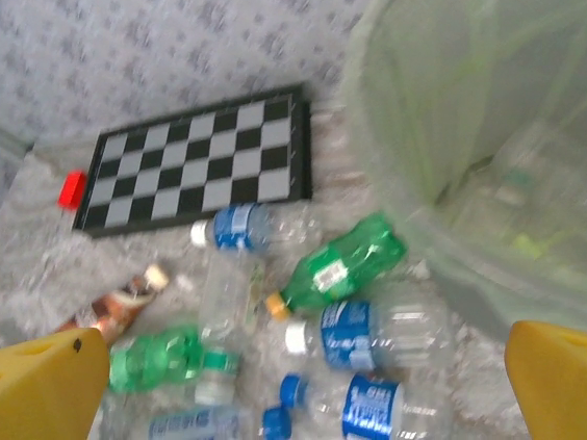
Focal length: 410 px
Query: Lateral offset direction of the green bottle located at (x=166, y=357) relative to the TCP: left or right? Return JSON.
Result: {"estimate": "left"}
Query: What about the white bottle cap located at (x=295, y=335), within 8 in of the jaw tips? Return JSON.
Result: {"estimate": false}
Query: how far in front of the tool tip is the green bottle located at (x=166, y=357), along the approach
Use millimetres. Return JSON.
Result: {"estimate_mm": 244}
